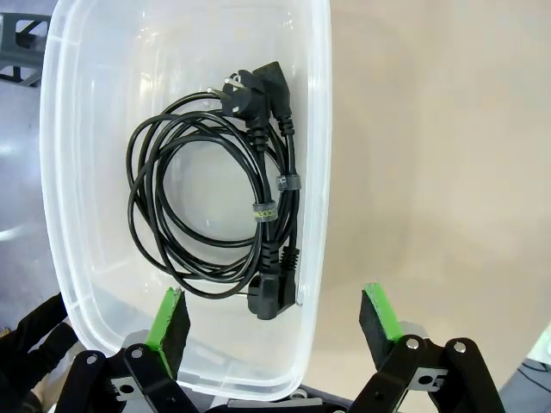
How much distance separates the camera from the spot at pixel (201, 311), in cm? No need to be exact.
Roughly 32 centimeters
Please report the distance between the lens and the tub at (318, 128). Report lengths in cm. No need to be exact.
Roughly 17 centimeters
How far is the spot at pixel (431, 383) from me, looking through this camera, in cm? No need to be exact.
Roughly 9 centimeters
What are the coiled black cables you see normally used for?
They are normally used to supply electrical power to devices.
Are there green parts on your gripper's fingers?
Yes, on both fingers.
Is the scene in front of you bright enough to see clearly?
Yes, the scene is brightly lit and easy to see.
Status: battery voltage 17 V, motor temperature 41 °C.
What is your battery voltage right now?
My battery voltage is 17 V.
